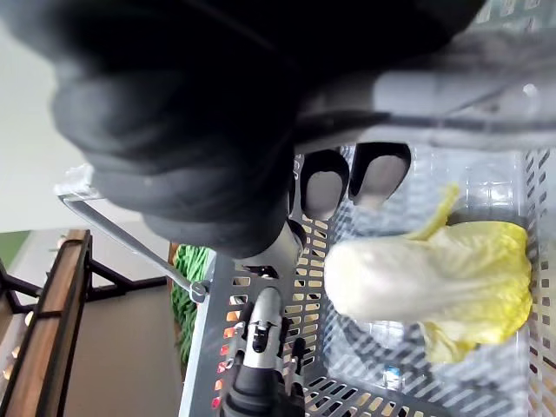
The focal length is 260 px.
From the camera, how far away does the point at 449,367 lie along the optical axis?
0.265m

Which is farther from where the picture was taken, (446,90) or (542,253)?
(542,253)

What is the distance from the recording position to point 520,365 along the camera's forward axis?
223 mm

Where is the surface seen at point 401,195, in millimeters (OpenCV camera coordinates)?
(157, -27, 315)

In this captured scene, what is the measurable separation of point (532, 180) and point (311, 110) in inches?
9.94

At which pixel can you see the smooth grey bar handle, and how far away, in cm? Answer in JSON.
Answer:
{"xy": [453, 97], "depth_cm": 6.7}

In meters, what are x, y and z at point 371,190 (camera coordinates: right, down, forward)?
(0.042, -0.012, 0.108)

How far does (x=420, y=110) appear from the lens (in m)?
0.071

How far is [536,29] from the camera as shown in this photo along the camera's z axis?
0.617 ft

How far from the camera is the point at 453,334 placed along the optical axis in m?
0.247

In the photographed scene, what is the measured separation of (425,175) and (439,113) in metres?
0.263

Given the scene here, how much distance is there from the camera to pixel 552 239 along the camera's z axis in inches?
7.62

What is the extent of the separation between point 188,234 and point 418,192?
11.76 inches

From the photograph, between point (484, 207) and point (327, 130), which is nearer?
point (327, 130)

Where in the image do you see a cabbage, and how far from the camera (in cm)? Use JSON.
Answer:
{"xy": [425, 277], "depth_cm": 24.1}

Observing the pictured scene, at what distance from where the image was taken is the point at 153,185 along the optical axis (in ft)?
0.192

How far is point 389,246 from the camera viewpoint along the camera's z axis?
25.2cm

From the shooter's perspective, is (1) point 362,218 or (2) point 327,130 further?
(1) point 362,218
